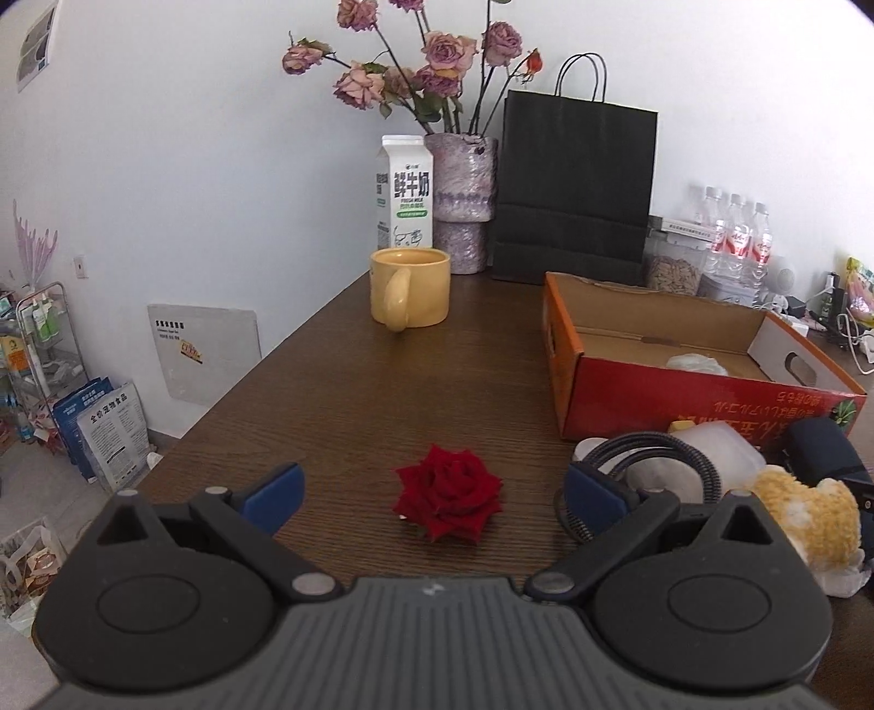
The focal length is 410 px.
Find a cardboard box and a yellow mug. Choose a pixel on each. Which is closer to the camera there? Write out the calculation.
Cardboard box: pixel (611, 336), depth: about 47.2 cm
Yellow mug: pixel (408, 279), depth: about 42.3 cm
Depths: 42.3 < 47.2
Closer: yellow mug
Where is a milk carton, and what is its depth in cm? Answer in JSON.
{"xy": [405, 164], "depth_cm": 56.3}
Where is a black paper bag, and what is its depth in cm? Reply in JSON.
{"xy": [574, 169], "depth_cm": 57.3}
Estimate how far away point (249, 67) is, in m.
0.654
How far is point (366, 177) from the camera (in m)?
0.742
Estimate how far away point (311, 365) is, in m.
0.388
